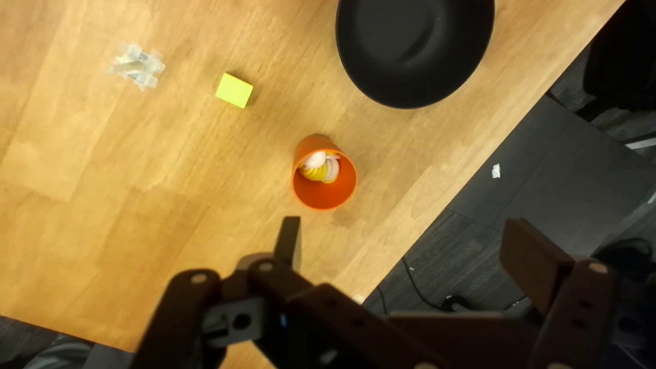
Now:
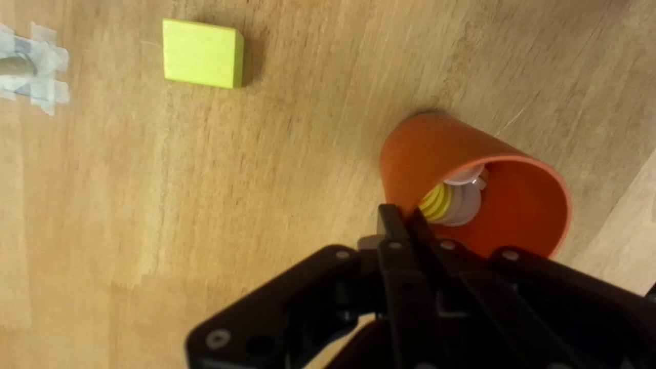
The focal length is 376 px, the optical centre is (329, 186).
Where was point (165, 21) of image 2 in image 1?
[224, 74]
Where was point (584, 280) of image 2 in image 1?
on the gripper
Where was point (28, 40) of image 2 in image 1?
[148, 55]
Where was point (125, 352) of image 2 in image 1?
[121, 230]
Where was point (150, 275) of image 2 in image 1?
[157, 186]
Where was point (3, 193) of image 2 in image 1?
[93, 121]
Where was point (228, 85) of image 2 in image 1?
[242, 106]
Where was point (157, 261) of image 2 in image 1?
[165, 179]
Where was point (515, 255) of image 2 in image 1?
on the gripper
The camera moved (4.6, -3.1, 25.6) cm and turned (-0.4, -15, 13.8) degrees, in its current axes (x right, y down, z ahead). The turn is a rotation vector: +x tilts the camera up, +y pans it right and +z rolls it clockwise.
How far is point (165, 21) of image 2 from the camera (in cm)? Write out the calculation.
Same point in image 1: (224, 74)
Lens distortion: small
With the camera's turn undone = (224, 74) rotated by (0.4, 15, -13.8) degrees = (301, 92)
Disparity in x = 301 - 165 = 136 px
Pixels from centre = 301 - 329 = -28 px
Depth = (focal length * move right - pixels from centre * move ahead) / disparity = (376 * 4.6 - (-28) * 25.6) / 136 = (1729.6 - (-716.8)) / 136 = 2446.4 / 136 = 18.0 cm
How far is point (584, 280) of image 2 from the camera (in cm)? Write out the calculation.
Same point in image 1: it moves with the camera, so can't triangulate
Estimated depth ~ 10.8 cm
